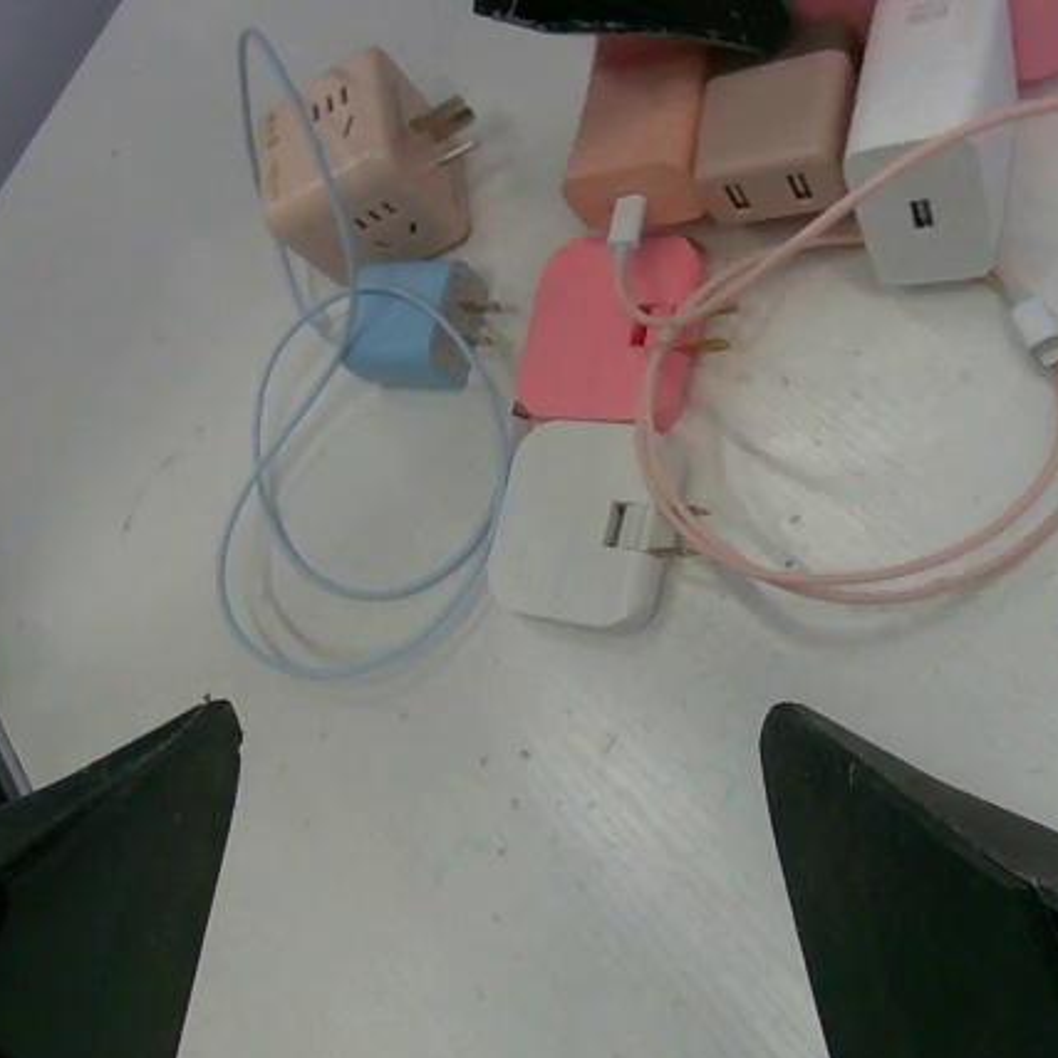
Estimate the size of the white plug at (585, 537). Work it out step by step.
Real span ≈ 6.3 cm
Edge pixels: (565, 619), (614, 425)
Apparent span = √((614 − 565)² + (619 − 425)²) = 200 px
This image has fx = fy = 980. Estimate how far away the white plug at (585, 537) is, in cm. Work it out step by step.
Distance = focal length × real span ÷ apparent span = 980 × 6.3 ÷ 200 = 30.9 cm
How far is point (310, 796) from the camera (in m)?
0.355
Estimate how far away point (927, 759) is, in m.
0.256
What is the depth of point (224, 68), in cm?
47.5
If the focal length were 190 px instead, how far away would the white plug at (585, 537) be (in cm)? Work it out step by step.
Distance = focal length × real span ÷ apparent span = 190 × 6.3 ÷ 200 = 6.0 cm
